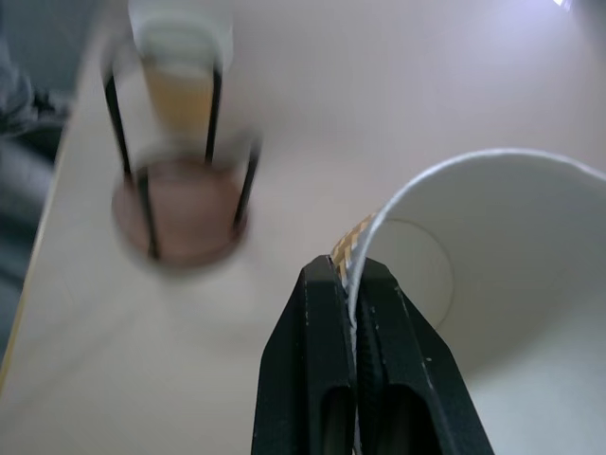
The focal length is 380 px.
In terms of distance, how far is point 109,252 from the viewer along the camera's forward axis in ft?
0.92

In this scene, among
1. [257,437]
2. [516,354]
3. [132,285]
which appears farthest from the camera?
[132,285]

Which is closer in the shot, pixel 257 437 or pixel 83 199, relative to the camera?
pixel 257 437

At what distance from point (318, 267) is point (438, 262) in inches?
3.14

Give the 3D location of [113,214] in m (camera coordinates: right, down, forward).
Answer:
(-0.146, -0.012, 0.288)

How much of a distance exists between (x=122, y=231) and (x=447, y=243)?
0.790ft

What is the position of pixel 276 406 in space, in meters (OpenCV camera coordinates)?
(-0.004, 0.027, 0.058)

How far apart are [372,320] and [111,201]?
28.6 cm

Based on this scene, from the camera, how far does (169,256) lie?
11.15 inches

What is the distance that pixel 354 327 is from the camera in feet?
0.23

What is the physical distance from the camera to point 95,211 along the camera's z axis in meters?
0.29

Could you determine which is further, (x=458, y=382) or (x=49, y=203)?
(x=49, y=203)

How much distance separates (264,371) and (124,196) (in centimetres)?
27.4

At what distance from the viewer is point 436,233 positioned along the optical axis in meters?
0.13

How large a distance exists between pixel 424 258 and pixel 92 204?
10.30 inches

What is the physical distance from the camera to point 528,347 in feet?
0.39

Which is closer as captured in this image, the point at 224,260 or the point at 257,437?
the point at 257,437

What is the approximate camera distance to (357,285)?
0.239 feet

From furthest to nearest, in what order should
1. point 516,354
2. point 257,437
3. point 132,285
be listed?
point 132,285 > point 516,354 > point 257,437

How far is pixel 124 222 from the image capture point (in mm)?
286

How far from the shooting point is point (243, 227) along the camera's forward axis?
31.6 centimetres

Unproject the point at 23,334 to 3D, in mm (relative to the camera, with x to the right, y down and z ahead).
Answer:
(-182, 68, 241)

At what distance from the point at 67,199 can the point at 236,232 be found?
13.3 centimetres
